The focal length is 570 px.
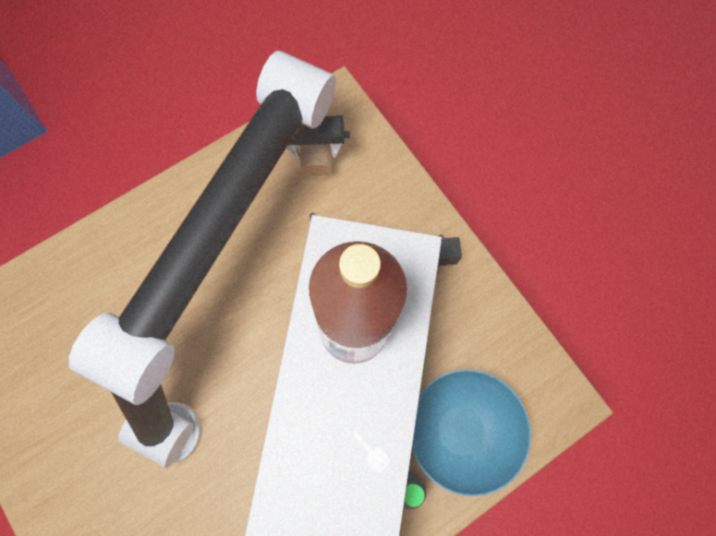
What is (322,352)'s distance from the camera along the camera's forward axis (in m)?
0.721

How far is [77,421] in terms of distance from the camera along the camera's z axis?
0.981m

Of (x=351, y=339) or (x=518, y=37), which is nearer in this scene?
(x=351, y=339)

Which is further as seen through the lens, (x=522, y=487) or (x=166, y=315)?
(x=522, y=487)

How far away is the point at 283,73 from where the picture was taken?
2.434 feet

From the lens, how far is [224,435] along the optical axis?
98.0cm

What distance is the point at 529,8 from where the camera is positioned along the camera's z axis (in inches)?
79.42

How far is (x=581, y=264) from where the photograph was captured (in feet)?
5.805

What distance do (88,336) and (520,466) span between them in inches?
26.35

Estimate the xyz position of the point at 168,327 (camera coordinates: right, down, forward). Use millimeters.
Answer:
(-218, 69, 655)

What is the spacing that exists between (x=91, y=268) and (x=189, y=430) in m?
0.374

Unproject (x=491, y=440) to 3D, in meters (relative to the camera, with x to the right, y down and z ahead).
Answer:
(0.231, 0.298, 0.979)

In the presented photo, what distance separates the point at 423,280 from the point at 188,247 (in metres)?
0.299

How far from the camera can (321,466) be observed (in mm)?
684

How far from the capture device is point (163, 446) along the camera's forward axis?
33.44 inches

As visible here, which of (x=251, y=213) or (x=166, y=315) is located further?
(x=251, y=213)

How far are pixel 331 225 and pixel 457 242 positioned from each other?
338 mm
